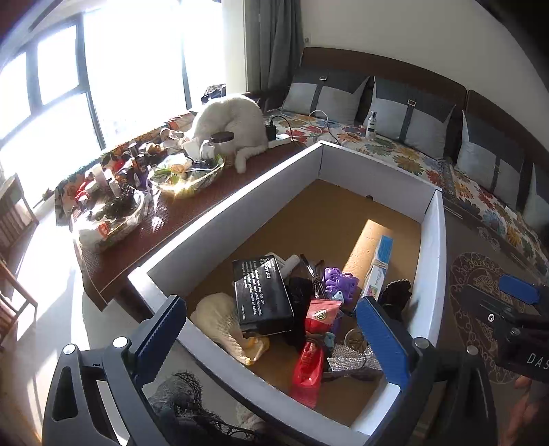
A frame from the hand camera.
Measured point to point, point column 291, row 186 and the white cat at pixel column 233, row 127 are 0.448m apart.
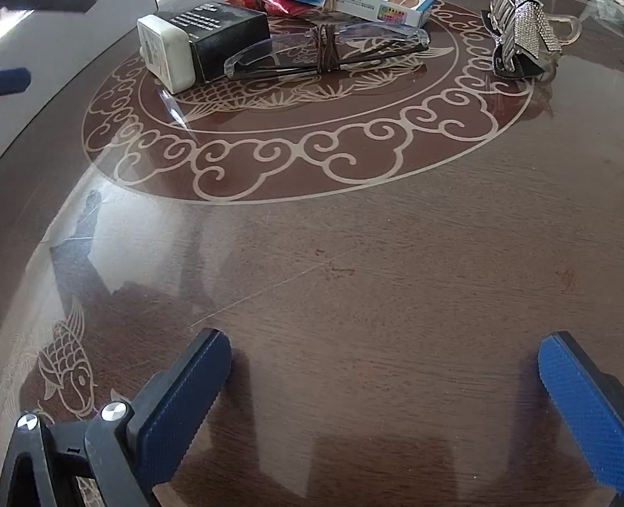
Measured point to point, the rhinestone hair clip at pixel column 522, row 25 and the black box at pixel column 210, row 34 are 0.199m apart.
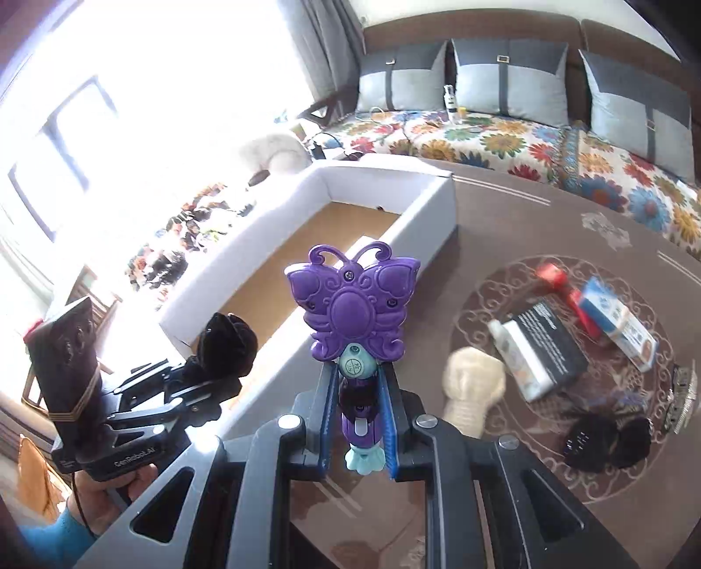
Measured point to point, the purple butterfly toy at pixel column 353, row 308 and point column 540, row 381 are 0.213m apart.
